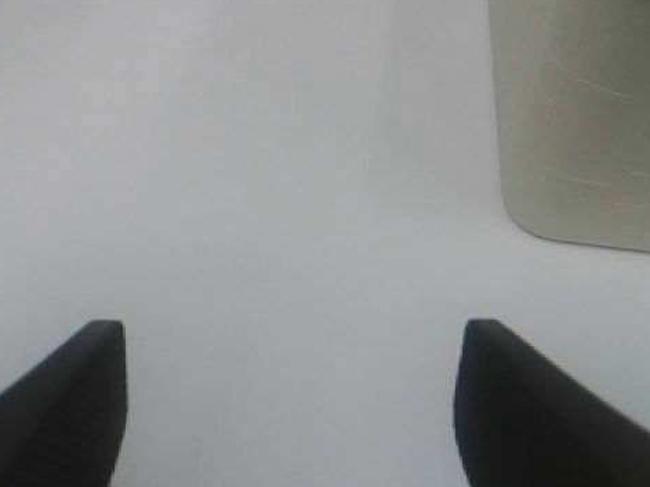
In the photo, the beige bin @ (616,90) is found to the right of the gripper.
The fingertips would draw level with the beige bin @ (616,90) after a forward move of 22.3 cm.
